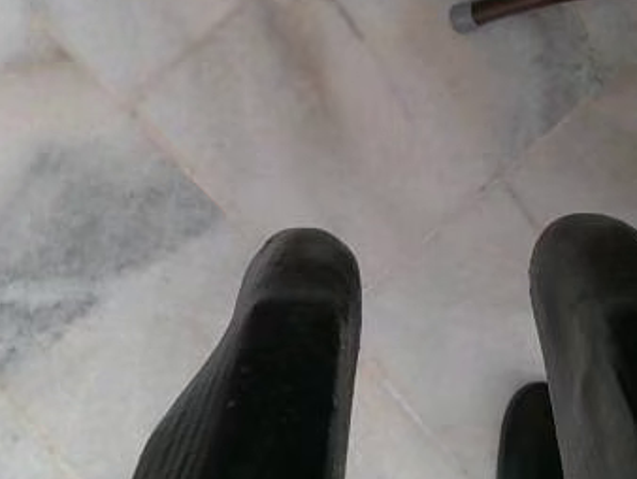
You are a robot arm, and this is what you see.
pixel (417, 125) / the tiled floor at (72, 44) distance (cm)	32.5
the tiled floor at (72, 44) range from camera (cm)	72.5
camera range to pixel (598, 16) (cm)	65.4
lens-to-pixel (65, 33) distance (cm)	72.8
